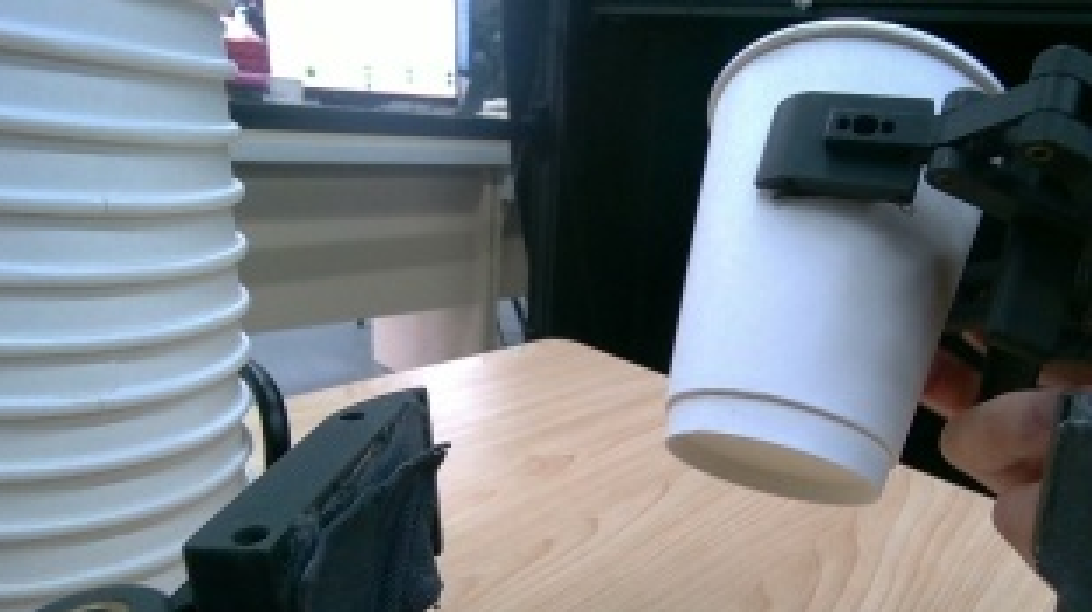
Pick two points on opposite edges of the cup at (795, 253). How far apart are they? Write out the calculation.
Physical size ≈ 6.5 cm
Opposite edges: (696, 238), (955, 279)
Apparent size = √((955 - 696)² + (279 - 238)²) = 262 px
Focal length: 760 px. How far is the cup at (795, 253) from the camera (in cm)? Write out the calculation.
Distance from the camera = focal length · physical size / apparent size = 760 · 6.5 / 262 = 18.9 cm
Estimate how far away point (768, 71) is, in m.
0.200
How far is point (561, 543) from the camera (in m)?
0.387
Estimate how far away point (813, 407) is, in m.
0.174
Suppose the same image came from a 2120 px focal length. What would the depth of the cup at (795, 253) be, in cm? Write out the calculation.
Distance from the camera = focal length · physical size / apparent size = 2120 · 6.5 / 262 = 52.6 cm
